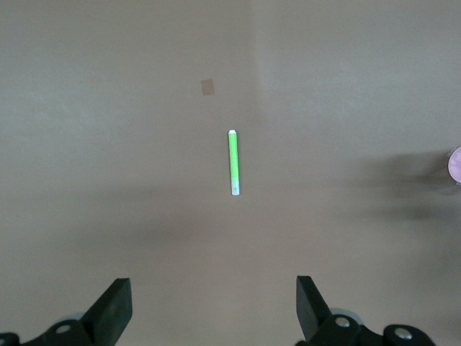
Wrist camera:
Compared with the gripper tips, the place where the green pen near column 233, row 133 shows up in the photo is higher.
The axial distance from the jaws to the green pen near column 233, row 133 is 41.0 centimetres.
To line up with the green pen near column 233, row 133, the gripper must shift right.
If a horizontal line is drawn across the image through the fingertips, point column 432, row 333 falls below it.
